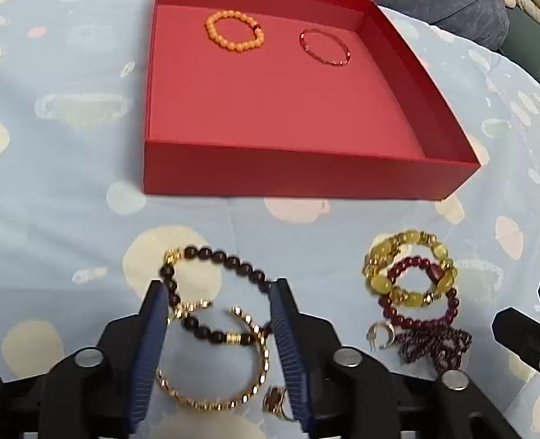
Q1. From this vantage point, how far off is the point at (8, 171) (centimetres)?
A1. 18.6 cm

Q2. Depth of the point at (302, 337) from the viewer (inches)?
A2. 3.6 in

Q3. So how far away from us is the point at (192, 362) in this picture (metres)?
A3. 0.172 m

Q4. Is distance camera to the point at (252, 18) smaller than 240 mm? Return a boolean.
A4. false

